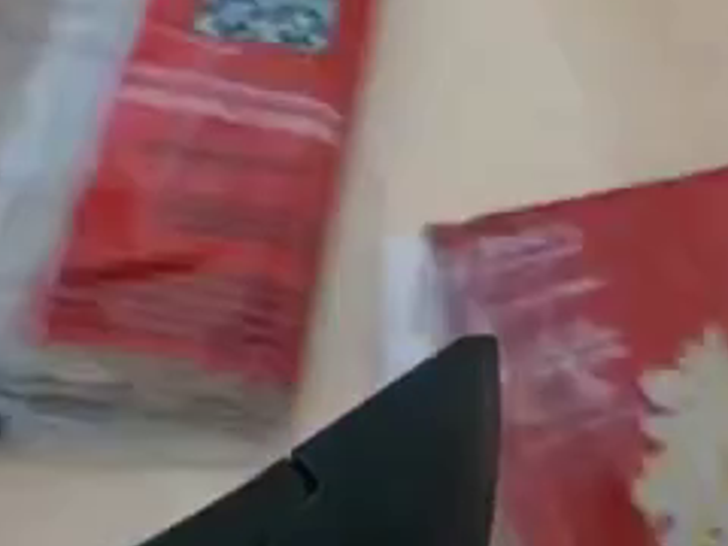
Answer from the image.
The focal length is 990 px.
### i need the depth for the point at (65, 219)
164 mm

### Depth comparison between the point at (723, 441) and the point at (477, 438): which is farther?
the point at (723, 441)

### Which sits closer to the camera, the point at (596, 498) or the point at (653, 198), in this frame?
the point at (596, 498)

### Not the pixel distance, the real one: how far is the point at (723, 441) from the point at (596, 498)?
23 mm

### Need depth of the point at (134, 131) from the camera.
170 mm

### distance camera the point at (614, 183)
183 mm

